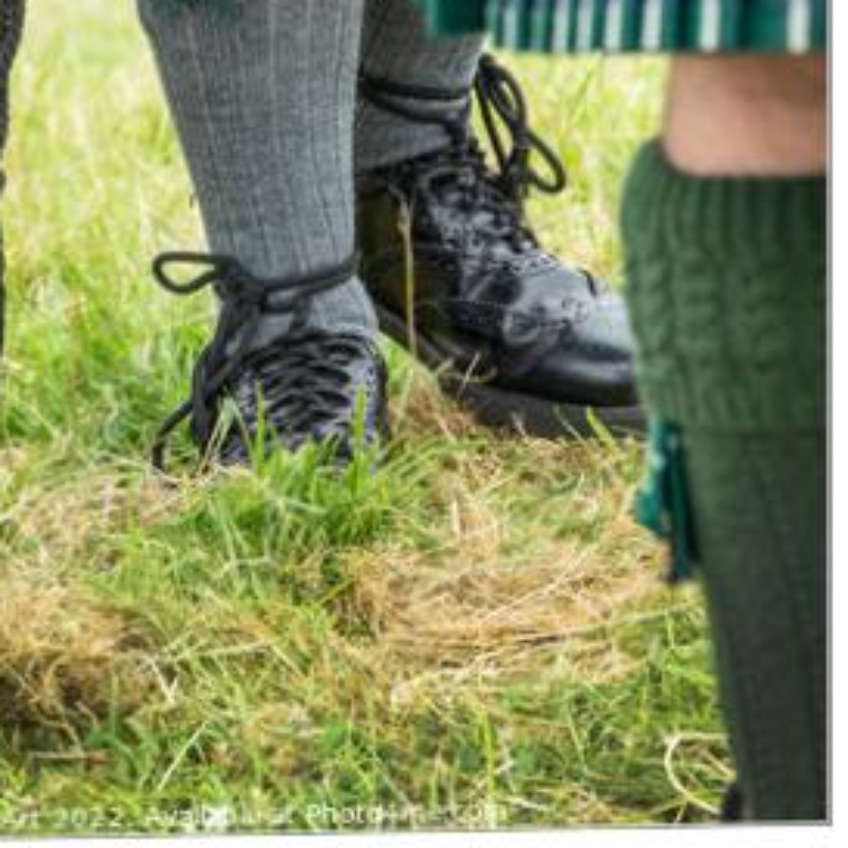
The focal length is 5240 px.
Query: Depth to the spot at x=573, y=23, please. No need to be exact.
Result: Looks like 233 centimeters.
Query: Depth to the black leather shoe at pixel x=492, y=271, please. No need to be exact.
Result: Looks like 320 centimeters.
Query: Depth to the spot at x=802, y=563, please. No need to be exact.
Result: Looks like 239 centimeters.
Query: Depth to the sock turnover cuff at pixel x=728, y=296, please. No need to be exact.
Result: Looks like 236 centimeters.
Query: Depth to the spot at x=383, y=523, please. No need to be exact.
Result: Looks like 293 centimeters.
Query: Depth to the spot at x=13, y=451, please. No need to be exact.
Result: Looks like 297 centimeters.
